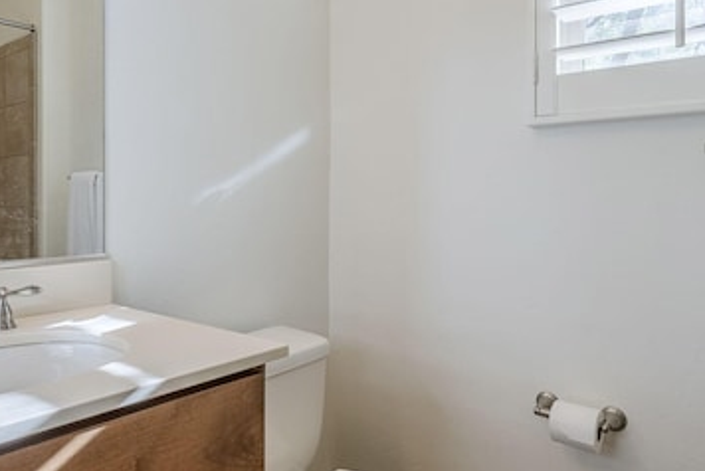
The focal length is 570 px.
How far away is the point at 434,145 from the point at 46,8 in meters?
1.03

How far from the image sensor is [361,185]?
5.89 feet

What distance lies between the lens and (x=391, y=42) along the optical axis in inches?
66.6

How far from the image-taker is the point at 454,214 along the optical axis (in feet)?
5.28

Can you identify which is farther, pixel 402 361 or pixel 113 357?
pixel 402 361

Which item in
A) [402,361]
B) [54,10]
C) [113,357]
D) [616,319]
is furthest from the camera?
[402,361]

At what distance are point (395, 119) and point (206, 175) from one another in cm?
59

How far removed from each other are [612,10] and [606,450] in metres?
1.00

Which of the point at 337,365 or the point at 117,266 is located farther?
the point at 337,365

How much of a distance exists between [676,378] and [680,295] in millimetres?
180

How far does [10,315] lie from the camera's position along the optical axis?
1020 millimetres

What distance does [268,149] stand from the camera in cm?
163

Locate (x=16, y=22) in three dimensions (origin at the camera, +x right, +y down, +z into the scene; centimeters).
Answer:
(-70, -45, 111)

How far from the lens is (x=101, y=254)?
1.25 meters

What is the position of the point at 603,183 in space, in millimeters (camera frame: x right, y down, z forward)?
(567, -125, 1382)

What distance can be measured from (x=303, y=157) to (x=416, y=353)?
669 mm

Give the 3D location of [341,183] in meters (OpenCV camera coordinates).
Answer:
(-0.04, -0.17, 1.84)

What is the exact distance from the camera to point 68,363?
1.00m

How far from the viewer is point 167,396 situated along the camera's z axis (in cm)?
80

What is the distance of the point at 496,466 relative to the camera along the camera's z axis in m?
1.59

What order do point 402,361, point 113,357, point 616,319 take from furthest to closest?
1. point 402,361
2. point 616,319
3. point 113,357

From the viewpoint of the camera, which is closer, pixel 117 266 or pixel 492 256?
pixel 117 266

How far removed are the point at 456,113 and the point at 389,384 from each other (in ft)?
2.71
